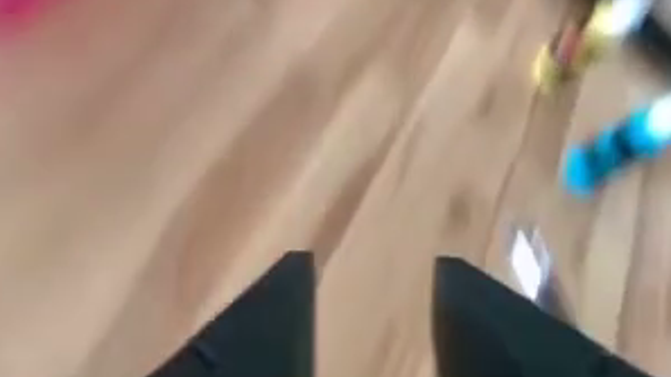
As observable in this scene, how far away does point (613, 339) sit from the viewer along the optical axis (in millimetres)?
545

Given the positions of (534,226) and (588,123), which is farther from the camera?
(588,123)

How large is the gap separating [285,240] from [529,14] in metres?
0.410

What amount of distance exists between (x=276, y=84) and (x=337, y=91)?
4.9cm

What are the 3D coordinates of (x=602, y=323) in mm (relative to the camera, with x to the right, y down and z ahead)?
(195, 99, 545)

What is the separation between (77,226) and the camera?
34.7 centimetres

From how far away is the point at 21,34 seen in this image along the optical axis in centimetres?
37.6

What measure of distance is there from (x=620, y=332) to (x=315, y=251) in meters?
0.266

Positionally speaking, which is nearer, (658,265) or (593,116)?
(658,265)

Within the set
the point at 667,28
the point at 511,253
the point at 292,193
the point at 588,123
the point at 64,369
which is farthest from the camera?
the point at 667,28

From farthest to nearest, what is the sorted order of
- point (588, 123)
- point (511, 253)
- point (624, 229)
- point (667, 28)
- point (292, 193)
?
point (667, 28) → point (588, 123) → point (624, 229) → point (511, 253) → point (292, 193)

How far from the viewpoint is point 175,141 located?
402 millimetres

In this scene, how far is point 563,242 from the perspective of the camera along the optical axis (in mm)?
564

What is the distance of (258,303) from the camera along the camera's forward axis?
87 mm

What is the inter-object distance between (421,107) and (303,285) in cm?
45.6

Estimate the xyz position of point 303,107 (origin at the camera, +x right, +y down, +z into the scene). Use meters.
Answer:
(-0.021, -0.052, 0.471)

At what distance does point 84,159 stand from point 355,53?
230 mm

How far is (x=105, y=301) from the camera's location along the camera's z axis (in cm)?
33.9

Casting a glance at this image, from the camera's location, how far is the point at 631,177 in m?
0.668

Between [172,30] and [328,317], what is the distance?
194 mm

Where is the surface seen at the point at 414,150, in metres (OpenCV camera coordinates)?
(0.055, -0.027, 0.514)

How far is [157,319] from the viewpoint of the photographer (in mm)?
349

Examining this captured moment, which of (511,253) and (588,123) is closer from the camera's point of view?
(511,253)
